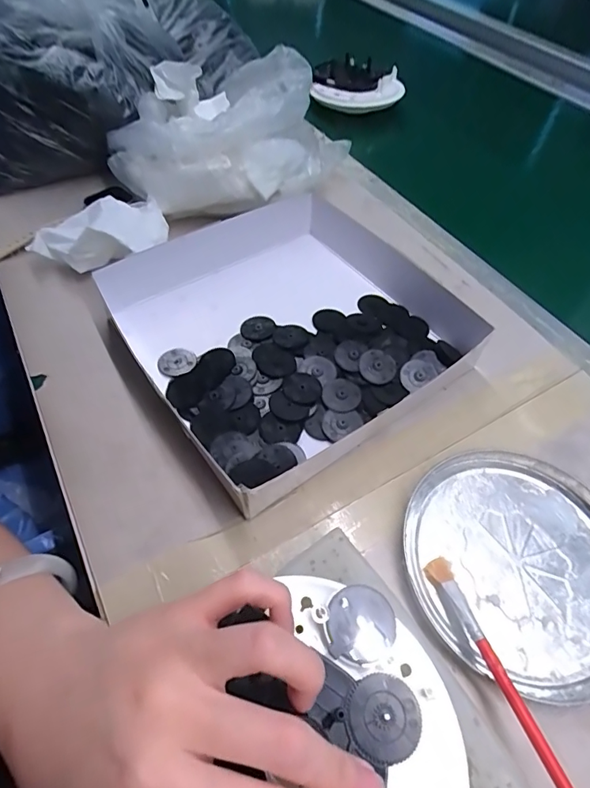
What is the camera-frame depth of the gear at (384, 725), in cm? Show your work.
Opposite edges: (384, 673), (384, 766)
Actual span parallel to the image plane ≈ 3.4 cm
Apparent span = 766 - 673 = 93 px
Focal length ≈ 440 px
Depth = focal length · actual span / apparent span = 440 · 3.4 / 93 = 16.1 cm
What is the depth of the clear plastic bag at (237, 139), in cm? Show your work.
Opposite edges: (113, 173), (349, 141)
Actual span parallel to the image plane ≈ 21.8 cm
Apparent span = √((349 - 113)² + (173 - 141)²) = 238 px
Depth = focal length · actual span / apparent span = 440 · 21.8 / 238 = 40.3 cm
